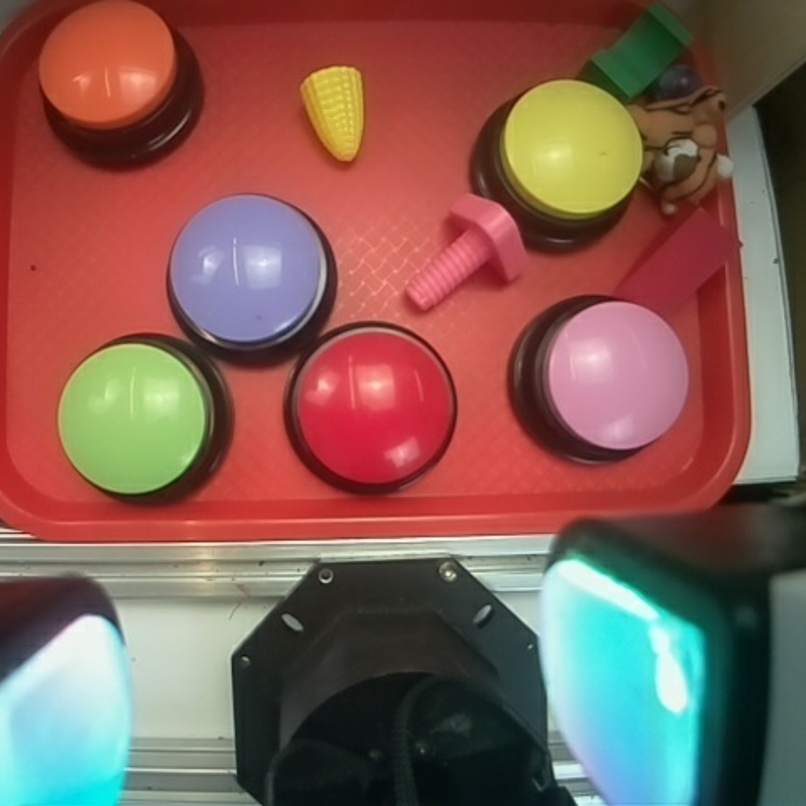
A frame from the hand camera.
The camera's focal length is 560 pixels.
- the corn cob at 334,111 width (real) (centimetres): 2.8
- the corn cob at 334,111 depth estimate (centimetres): 27.6
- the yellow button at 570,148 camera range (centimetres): 26.3
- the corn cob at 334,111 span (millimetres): 41
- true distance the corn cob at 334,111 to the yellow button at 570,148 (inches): 4.6
